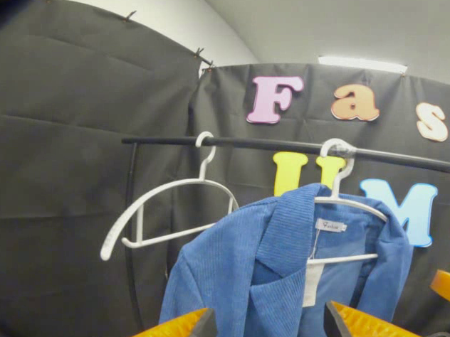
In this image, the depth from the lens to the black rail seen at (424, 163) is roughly 24.5 centimeters.
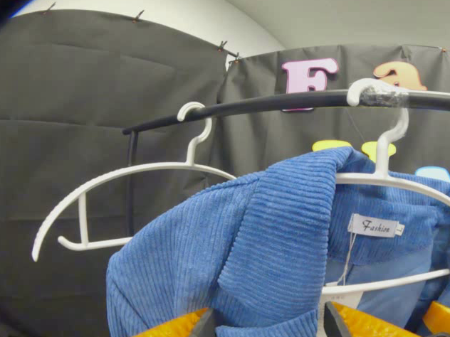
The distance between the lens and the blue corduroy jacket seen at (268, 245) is 12.3 centimeters.
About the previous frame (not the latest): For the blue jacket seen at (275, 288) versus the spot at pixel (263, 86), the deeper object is the spot at pixel (263, 86).
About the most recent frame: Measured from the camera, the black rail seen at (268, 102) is 24.2 centimeters away.
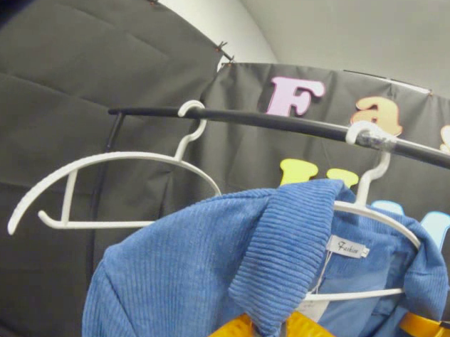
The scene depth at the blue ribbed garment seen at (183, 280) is 14.4 centimeters.
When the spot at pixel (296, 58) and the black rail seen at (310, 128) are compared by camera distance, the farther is the spot at pixel (296, 58).
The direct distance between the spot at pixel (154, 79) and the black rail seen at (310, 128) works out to 107.2 centimeters.
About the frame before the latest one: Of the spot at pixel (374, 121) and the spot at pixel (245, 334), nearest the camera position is the spot at pixel (245, 334).
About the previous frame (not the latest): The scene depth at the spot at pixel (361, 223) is 16.1 centimeters.
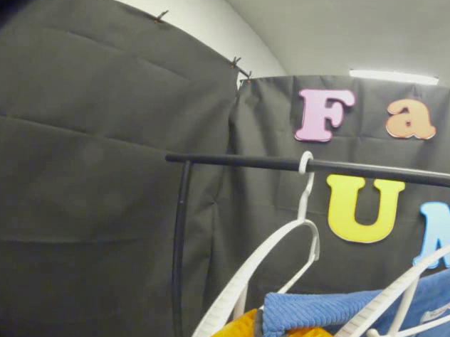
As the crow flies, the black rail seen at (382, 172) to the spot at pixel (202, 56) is 128.9 centimeters.
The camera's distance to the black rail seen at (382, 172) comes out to 23.3 centimeters.
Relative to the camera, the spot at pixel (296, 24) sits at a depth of 208.1 centimeters.
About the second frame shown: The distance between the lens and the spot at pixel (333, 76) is 96.6 centimeters.
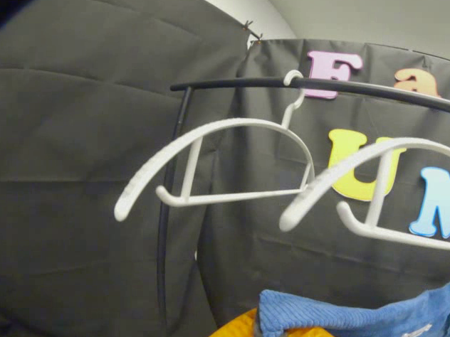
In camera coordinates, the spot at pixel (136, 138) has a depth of 87.4 centimeters.
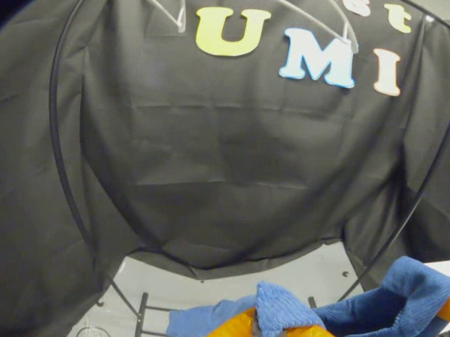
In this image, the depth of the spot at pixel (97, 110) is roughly 99.5 centimeters.
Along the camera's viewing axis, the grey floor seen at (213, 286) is 119.1 centimeters out.
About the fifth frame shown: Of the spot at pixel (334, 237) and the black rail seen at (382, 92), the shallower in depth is the black rail seen at (382, 92).
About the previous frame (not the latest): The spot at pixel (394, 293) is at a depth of 62.0 centimeters.
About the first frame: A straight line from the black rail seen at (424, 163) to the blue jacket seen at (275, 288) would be 30.7 centimeters long.
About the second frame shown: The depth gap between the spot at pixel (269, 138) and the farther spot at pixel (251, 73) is 17.1 centimeters.
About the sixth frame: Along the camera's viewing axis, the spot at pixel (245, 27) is 92.0 centimeters out.
